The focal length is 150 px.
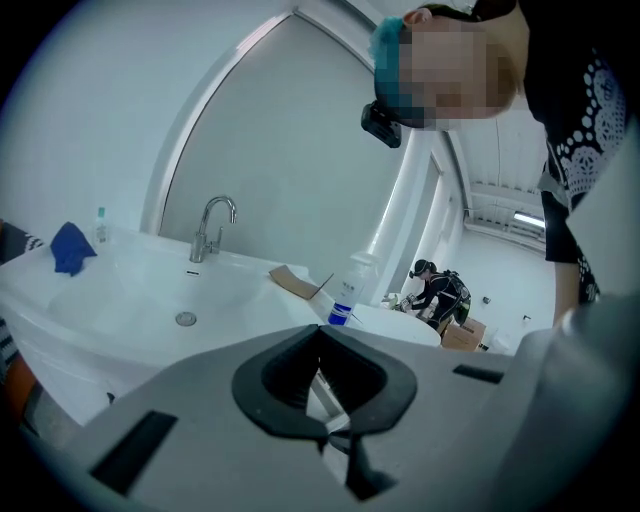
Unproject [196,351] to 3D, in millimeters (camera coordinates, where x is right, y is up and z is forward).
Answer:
(-332, -269, 303)

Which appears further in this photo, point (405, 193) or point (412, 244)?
point (412, 244)

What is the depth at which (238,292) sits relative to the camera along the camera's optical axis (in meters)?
0.512

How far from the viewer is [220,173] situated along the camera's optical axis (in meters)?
0.610

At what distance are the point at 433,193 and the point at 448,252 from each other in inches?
51.12

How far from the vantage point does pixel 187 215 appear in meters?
0.583

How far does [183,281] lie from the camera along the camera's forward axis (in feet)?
1.335

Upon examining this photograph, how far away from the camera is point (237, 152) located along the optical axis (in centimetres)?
61.7

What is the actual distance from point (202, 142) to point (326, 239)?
0.943m

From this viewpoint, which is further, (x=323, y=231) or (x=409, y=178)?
(x=409, y=178)

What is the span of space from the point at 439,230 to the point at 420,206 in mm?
619

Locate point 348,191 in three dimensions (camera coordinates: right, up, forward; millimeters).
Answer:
(230, 464, 1057)

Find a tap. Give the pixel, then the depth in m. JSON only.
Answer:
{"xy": [198, 246], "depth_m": 0.463}

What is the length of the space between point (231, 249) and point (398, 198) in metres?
1.479

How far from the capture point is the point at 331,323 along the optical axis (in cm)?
43.2

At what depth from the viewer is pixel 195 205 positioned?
0.592m

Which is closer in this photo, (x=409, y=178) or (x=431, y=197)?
(x=409, y=178)

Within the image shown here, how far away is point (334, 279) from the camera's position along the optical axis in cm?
126.3
